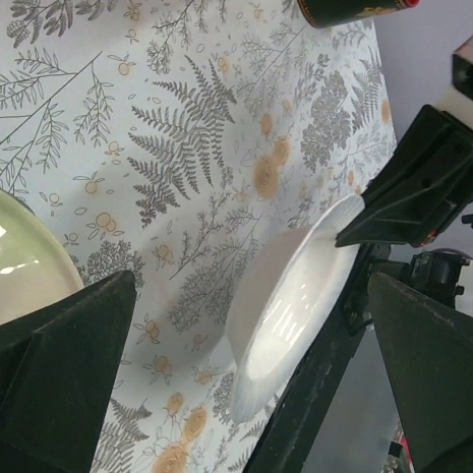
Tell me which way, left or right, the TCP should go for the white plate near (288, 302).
Right.
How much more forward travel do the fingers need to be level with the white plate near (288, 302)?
~83 mm.
